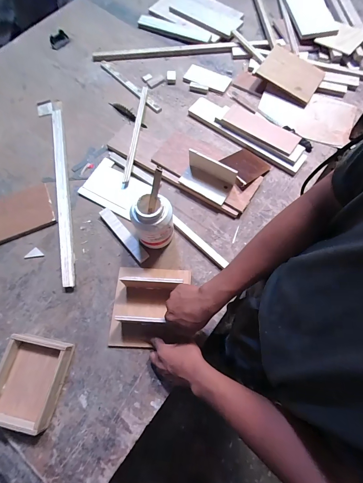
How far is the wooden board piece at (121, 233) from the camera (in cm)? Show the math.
Edges: (102, 209), (145, 261)
True size ≈ 17.9 cm
Size in pixels = sqrt((145 - 102)^2 + (261 - 209)^2) = 67 px
Focal length ≈ 240 px
Depth = focal length * true size / size in pixels = 240 * 17.9 / 67 = 64.1 cm
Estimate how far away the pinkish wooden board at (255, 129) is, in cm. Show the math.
Edges: (225, 113), (296, 147)
True size ≈ 24.1 cm
Size in pixels = sqrt((296 - 225)^2 + (147 - 113)^2) = 79 px
Depth = focal length * true size / size in pixels = 240 * 24.1 / 79 = 73.2 cm
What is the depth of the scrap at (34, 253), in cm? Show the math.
Edges: (23, 257), (44, 255)
True size ≈ 5.4 cm
Size in pixels = sqrt((44 - 23)^2 + (257 - 255)^2) = 21 px
Depth = focal length * true size / size in pixels = 240 * 5.4 / 21 = 61.7 cm
